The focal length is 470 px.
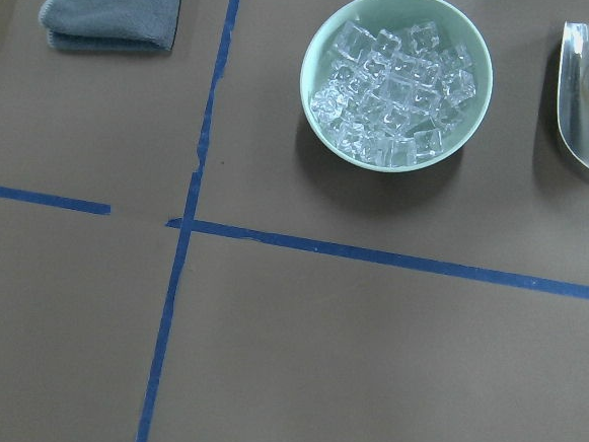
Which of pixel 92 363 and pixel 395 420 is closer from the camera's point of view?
pixel 395 420

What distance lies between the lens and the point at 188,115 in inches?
16.40

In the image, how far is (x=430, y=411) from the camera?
0.360 meters

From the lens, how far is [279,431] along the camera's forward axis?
0.376 meters

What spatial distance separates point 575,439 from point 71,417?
0.400 metres

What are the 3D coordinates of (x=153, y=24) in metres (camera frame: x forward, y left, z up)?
(0.411, 0.124, 0.172)

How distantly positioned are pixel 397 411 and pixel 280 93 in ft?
0.908

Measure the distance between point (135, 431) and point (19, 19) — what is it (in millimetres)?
398

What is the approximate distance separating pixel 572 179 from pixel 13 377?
0.495 metres

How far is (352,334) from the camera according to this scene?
1.229 ft

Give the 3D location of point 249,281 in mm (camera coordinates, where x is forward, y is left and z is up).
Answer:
(392, 37, -50)

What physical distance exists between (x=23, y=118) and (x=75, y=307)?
0.607ft

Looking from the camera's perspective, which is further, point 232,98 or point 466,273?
point 232,98

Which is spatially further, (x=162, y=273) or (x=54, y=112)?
(x=54, y=112)

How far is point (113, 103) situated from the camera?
42.9 cm

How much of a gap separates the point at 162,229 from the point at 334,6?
24.6 cm

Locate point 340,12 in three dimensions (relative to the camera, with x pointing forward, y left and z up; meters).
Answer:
(0.345, -0.034, 0.155)

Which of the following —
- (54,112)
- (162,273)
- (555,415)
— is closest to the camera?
(555,415)

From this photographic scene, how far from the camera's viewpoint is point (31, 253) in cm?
42.6

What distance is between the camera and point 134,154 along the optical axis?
1.379 feet

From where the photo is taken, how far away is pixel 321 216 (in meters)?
0.388

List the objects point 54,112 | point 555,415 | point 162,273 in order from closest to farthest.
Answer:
point 555,415 < point 162,273 < point 54,112

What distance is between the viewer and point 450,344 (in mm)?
362
